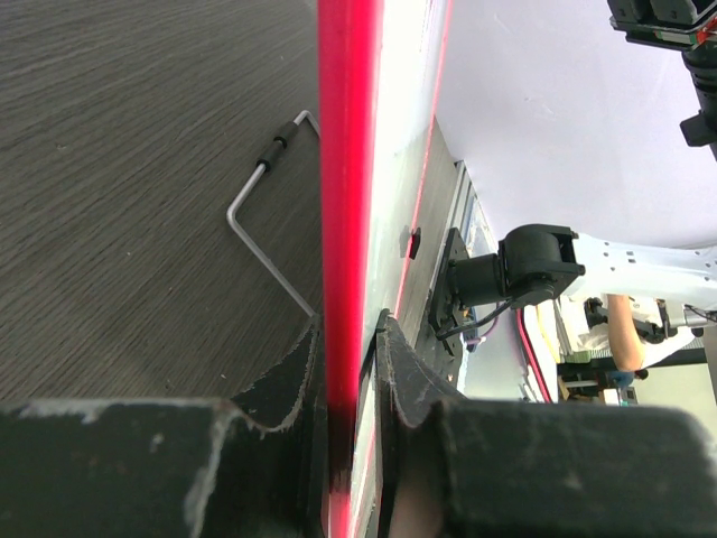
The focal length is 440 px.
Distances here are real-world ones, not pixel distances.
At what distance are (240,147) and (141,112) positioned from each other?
0.068m

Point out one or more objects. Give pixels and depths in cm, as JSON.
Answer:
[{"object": "bent metal rod", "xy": [233, 211], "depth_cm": 26.1}]

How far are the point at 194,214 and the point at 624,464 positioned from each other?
23.5cm

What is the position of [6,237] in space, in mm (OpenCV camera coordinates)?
(-129, -13, 158)

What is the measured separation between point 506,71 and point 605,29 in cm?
13.8

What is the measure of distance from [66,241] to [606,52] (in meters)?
0.719

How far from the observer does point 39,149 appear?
0.572ft

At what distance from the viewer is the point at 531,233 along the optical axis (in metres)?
0.500

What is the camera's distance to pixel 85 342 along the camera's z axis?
174 mm

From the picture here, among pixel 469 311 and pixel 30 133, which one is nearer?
pixel 30 133

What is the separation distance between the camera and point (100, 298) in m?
0.183

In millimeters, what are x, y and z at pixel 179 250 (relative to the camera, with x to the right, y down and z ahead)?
(-92, -11, 224)

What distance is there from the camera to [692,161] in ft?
2.252

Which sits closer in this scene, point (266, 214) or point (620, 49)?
point (266, 214)

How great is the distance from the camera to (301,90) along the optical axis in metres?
0.360

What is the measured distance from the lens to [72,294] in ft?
0.571

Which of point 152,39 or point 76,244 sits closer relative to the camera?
point 76,244

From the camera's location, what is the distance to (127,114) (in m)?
0.213
